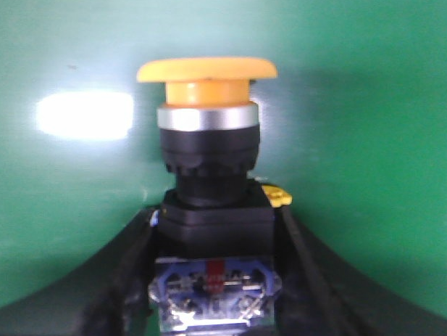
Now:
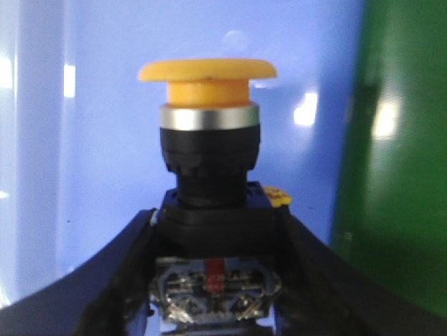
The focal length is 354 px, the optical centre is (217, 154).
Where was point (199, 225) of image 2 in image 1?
moved
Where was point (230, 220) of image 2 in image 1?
moved
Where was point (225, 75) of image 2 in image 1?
moved
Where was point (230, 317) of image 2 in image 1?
moved
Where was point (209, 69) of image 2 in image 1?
moved
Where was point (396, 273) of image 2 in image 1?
out of view
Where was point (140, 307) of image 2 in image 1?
on the gripper
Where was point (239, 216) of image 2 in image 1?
moved
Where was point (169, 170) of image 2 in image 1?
on the gripper
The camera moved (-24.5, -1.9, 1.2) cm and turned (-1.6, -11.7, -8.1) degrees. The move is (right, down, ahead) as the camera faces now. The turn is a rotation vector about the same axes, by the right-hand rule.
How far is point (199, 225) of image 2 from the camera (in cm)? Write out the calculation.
Same point in image 1: it moved, so can't triangulate
Depth ≈ 10.1 cm
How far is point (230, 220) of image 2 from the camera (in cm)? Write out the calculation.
Same point in image 1: it moved, so can't triangulate
Depth ≈ 10.1 cm
